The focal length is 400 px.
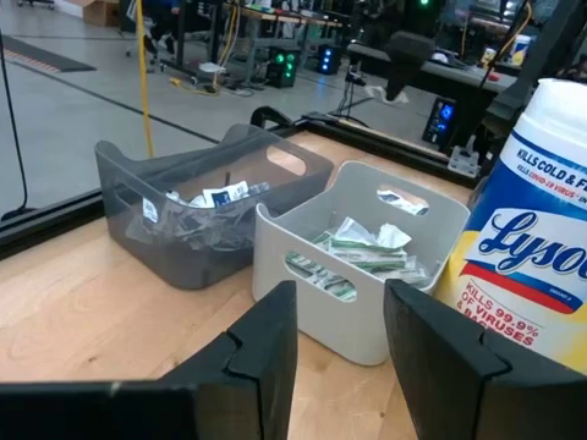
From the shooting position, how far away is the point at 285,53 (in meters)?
3.961

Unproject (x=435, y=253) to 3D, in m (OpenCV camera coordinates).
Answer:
(0.145, 0.034, 0.398)

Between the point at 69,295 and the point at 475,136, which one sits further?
the point at 475,136

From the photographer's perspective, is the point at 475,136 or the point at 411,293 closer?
the point at 411,293

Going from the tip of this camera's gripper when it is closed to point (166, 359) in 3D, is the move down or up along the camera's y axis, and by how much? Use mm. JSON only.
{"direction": "down", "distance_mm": 70}

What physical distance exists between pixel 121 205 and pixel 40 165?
1958 millimetres

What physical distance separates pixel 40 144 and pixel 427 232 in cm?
228.6

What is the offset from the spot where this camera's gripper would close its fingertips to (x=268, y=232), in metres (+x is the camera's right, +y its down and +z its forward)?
(-0.030, -0.011, 0.176)

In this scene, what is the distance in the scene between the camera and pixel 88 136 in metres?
2.325

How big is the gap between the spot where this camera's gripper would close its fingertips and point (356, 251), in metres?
0.255

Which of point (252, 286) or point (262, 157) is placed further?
point (262, 157)

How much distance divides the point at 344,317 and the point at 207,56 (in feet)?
14.355

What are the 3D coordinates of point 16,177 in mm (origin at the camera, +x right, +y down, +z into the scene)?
(-1268, -193, 1827)

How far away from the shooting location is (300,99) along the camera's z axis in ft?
12.899

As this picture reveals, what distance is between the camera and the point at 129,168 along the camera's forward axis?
0.343 m

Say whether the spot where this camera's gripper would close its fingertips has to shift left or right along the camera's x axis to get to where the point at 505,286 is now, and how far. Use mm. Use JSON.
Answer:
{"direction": "right", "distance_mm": 108}

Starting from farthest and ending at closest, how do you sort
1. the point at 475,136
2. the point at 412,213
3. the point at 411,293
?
the point at 475,136 > the point at 412,213 > the point at 411,293

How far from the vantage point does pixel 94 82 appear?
3.187 meters

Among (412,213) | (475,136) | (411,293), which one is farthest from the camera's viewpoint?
(475,136)

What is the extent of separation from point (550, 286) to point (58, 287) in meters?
0.319

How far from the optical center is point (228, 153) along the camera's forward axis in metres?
0.437

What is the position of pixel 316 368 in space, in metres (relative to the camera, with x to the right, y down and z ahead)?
(0.016, 0.103, 0.274)

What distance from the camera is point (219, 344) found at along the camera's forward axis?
0.231ft

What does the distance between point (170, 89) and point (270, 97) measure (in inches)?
38.01

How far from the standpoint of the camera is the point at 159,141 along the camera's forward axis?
7.839ft

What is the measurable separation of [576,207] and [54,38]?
4773 millimetres

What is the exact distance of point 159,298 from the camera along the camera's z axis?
0.988 feet
